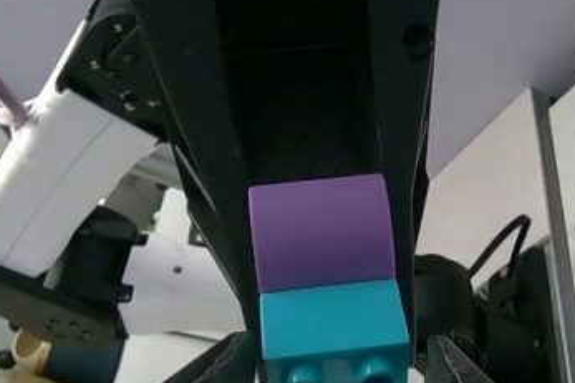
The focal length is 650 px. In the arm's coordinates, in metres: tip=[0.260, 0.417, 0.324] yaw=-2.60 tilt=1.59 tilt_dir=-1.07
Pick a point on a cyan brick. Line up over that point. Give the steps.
Cyan brick: pixel (335, 347)
Going straight down, the gripper lands at: (337, 344)
Offset right in the picture ≈ 0.008 m
Offset up in the picture ≈ -0.007 m
Picture right, in the arm's axes = (cos(yaw), sin(yaw)) = (cos(-2.60), sin(-2.60)) = (-0.857, -0.516)
Picture up, in the arm's axes = (-sin(yaw), cos(yaw)) = (0.516, -0.857)
Move = offset right · picture right + offset up · picture up = 0.008 · (-0.857, -0.516) + (-0.007) · (0.516, -0.857) = (-0.010, 0.002) m
Goal = tip + move = (0.260, 0.417) + (-0.010, 0.002) = (0.250, 0.419) m
Length of the move = √((-0.010)² + 0.002²) = 0.010 m
Lined up before the move (within 0.02 m)? 0.010 < 0.02, so yes
